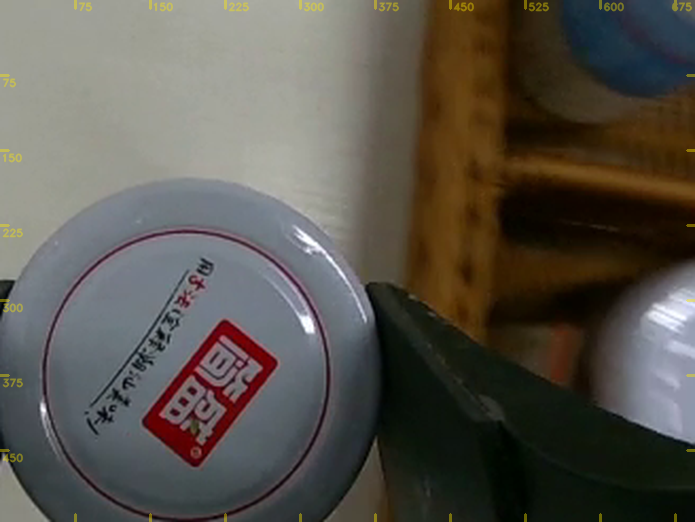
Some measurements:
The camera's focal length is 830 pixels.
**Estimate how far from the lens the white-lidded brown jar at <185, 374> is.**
120 millimeters

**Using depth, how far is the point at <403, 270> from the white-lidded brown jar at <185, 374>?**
166 millimeters

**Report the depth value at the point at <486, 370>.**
104 millimeters

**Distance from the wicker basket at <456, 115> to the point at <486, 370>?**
145 millimeters

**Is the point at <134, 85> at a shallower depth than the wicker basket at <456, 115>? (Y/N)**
N

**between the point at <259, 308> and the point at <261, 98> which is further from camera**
the point at <261, 98>

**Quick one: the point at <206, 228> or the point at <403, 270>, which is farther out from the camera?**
the point at <403, 270>

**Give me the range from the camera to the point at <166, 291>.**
120 millimeters

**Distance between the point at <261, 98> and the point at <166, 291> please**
174 millimeters

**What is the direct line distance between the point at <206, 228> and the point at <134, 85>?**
170 millimeters

